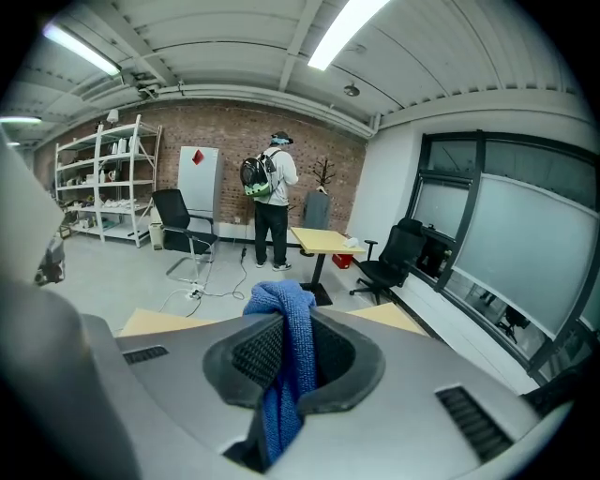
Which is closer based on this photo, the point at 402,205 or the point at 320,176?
the point at 402,205

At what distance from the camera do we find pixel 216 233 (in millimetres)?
2318

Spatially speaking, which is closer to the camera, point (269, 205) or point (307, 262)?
point (269, 205)

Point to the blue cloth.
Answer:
[281,309]

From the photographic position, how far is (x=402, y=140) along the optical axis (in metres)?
1.77

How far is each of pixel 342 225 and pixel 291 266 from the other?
166.7 centimetres

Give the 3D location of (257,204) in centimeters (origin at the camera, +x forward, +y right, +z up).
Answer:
(184.2, -51.1, 43.8)

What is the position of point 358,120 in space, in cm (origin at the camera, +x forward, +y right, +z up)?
(241.5, 135.5, 252.9)

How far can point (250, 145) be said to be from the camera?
7.193 feet

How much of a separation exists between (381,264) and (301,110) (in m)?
2.84

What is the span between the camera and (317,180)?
106.04 inches

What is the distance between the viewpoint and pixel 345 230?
3.28m

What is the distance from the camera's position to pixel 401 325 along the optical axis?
0.46 meters

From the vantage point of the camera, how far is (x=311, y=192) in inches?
94.33

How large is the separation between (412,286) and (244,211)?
303.8cm

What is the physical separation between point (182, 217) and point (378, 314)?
211.7 centimetres

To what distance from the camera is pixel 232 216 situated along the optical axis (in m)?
2.59
